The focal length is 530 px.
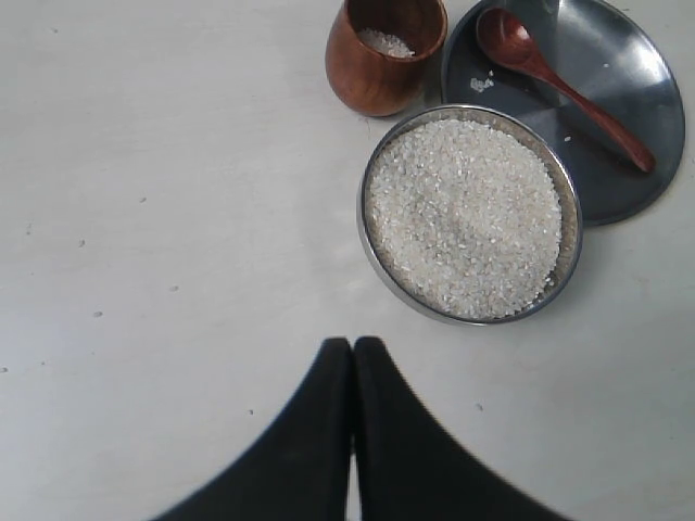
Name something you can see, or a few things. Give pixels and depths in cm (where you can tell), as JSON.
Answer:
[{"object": "bowl", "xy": [568, 252], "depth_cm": 32.4}, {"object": "little rice", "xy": [387, 45]}, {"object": "table", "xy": [163, 217], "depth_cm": 34.7}]

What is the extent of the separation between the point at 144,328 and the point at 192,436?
0.07 metres

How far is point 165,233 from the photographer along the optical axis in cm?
34.4

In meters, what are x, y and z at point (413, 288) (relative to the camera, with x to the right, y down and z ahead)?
(0.038, 0.029, 0.302)

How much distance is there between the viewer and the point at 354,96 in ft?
1.19

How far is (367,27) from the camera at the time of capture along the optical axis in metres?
0.38

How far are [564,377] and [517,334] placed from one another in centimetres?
4.1

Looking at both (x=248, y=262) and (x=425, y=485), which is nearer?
(x=425, y=485)

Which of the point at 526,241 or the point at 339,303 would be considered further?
the point at 339,303

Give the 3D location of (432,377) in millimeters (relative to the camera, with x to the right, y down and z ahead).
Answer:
(56, 92, 349)

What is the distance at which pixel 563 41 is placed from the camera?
0.44 metres

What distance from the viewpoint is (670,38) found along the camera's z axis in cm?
47.2

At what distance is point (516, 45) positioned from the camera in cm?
41.9

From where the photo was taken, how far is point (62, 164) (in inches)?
13.60

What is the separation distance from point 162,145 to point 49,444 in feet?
0.63

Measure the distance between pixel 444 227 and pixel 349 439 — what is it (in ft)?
0.79

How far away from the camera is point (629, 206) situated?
1.330 feet

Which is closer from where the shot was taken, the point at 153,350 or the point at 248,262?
the point at 153,350
